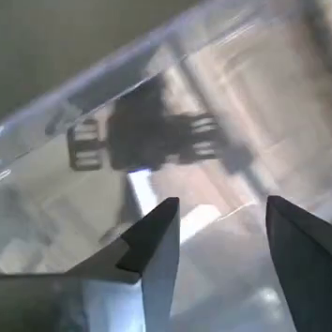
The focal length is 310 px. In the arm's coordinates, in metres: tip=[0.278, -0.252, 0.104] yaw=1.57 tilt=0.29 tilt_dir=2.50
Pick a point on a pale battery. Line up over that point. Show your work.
Pale battery: at (145, 190)
Spot straight below the gripper: (182, 172)
Error right in the picture ≈ -0.025 m
Error up in the picture ≈ -0.012 m
Picture right, in the arm's axes = (cos(yaw), sin(yaw)) = (cos(1.57), sin(1.57)) = (0.001, 1.000)
Picture up, in the arm's axes = (-sin(yaw), cos(yaw)) = (-1.000, 0.001)
Move = error right * picture right + error up * picture up = -0.025 * (0.001, 1.000) + (-0.012) * (-1.000, 0.001) = (0.012, -0.025) m
Target = tip + move = (0.278, -0.252) + (0.012, -0.025) = (0.290, -0.277) m
Distance to move = sqrt(0.012^2 + (-0.025)^2) = 0.028 m
Lined up before moving (within 0.02 m)? 0.028 >= 0.02, so no
